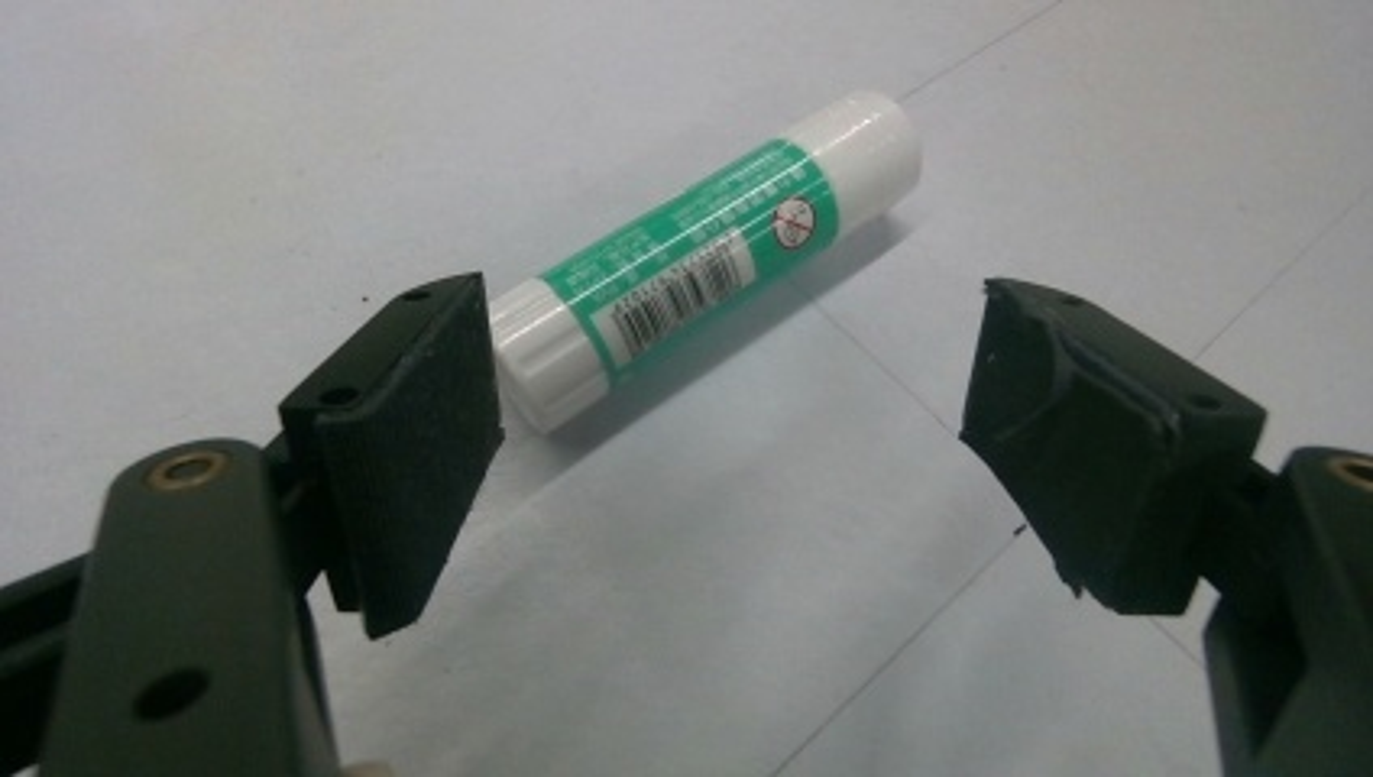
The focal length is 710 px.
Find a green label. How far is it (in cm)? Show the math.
Pixel: (723, 237)
Opposite edges: (667, 202), (731, 300)
Span in the image = sqrt((731 - 667)^2 + (300 - 202)^2) = 117 px
Real span ≈ 2.2 cm
Distance = focal length * real span / span in the image = 710 * 2.2 / 117 = 13.4 cm
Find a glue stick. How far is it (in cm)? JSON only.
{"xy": [594, 315], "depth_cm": 12.1}
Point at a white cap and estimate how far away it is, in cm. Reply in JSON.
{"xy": [859, 140], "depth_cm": 14.2}
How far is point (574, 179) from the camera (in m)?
0.17
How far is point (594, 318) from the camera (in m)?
0.12
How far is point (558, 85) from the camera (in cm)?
18.4
